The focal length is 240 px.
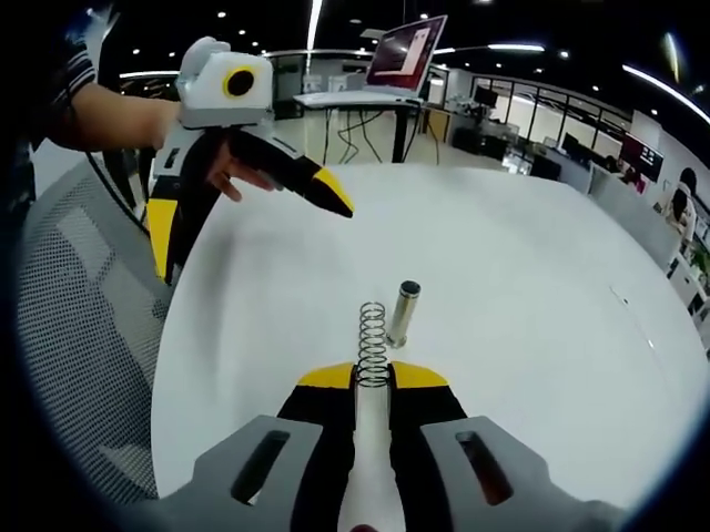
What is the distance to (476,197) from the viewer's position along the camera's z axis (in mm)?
392

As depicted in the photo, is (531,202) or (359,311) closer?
(359,311)

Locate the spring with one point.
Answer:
(374,338)

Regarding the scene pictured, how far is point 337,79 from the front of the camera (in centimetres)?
411.9

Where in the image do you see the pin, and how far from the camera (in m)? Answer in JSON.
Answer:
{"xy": [405, 311], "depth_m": 0.139}

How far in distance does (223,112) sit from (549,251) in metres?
0.434

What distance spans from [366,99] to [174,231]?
463mm

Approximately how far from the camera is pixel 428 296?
0.204m

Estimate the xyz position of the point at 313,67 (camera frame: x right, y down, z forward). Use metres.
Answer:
(-1.168, -4.452, 3.879)

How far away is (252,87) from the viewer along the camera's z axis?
13.1cm

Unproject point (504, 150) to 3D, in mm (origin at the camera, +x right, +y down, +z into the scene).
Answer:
(3053, -2472, 4078)

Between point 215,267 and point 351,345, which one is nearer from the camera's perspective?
point 351,345

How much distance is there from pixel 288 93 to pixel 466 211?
5.642 m

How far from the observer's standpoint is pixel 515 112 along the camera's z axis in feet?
12.938

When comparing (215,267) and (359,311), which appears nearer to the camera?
(359,311)

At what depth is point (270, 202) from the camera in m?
0.324

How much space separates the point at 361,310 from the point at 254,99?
199mm

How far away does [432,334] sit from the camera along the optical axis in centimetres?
17.4

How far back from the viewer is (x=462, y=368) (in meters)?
0.150
